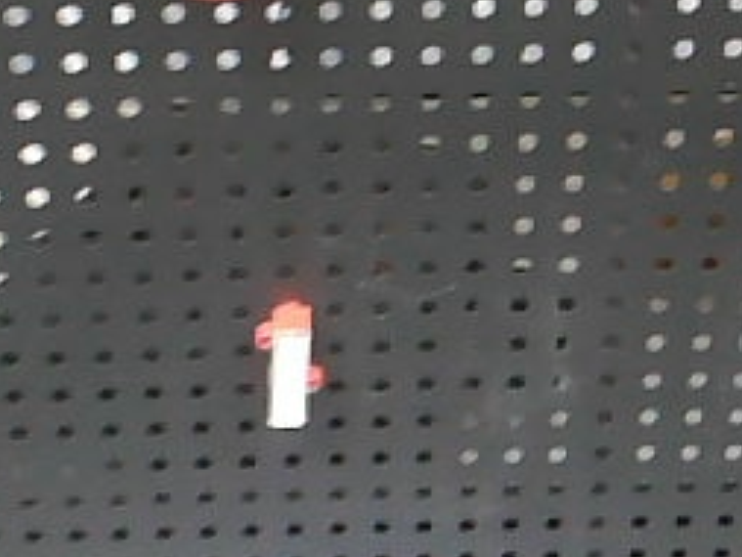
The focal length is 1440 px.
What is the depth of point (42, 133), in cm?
45.3
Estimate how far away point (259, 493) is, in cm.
52.2
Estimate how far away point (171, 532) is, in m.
0.527
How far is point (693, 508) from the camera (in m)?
0.531
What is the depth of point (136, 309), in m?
0.484
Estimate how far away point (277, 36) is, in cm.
44.4
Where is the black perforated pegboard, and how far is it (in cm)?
(86, 74), 44.6 cm
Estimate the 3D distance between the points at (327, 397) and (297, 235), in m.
0.063
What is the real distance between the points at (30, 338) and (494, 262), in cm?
15.8
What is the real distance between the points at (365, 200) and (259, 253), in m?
0.040
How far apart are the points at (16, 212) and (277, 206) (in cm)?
8.4
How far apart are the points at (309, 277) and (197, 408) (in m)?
0.066
